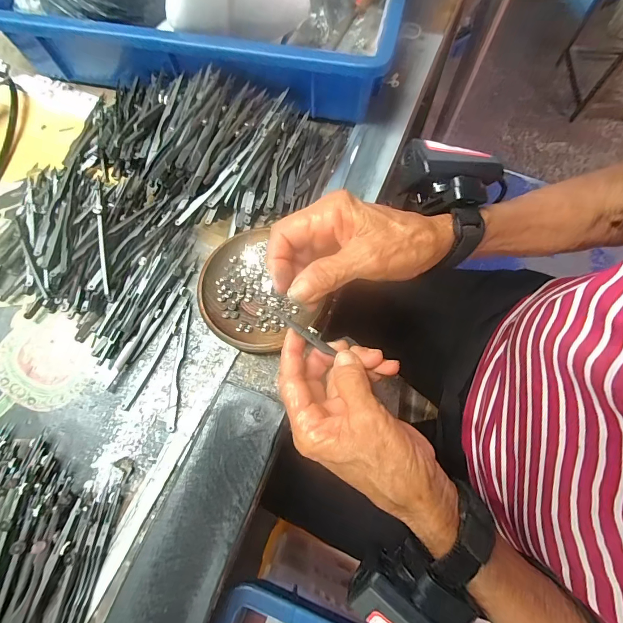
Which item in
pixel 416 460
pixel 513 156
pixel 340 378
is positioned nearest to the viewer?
pixel 416 460

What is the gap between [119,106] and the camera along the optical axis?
0.351m

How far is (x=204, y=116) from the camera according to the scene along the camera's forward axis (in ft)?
1.043

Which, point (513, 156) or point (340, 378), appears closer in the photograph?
point (340, 378)

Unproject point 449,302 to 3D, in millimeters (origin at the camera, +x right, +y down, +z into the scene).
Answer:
(161, -10, 406)

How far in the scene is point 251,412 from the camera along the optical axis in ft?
0.888

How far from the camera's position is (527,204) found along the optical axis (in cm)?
26.8

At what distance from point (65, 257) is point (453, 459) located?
39.8 cm

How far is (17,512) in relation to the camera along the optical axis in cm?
23.8

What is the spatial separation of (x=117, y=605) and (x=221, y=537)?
0.244ft

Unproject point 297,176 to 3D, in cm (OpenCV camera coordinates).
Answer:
(-1.4, -13.1, 33.9)

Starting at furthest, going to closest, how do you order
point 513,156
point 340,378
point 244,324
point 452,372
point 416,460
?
point 513,156 → point 452,372 → point 244,324 → point 340,378 → point 416,460

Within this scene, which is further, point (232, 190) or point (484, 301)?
point (484, 301)

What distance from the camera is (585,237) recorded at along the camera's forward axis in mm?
293

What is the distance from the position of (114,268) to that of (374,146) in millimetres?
283

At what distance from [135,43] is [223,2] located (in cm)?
9.6

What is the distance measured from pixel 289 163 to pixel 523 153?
119.8cm

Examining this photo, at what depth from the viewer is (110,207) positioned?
30.3 centimetres

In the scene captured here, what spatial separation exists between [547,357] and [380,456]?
6.06 inches

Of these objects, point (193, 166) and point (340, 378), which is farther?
point (193, 166)

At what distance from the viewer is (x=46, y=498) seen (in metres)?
0.246

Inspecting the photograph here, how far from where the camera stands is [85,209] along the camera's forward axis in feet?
0.984

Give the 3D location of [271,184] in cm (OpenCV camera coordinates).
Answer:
(-3.7, -11.8, 32.5)
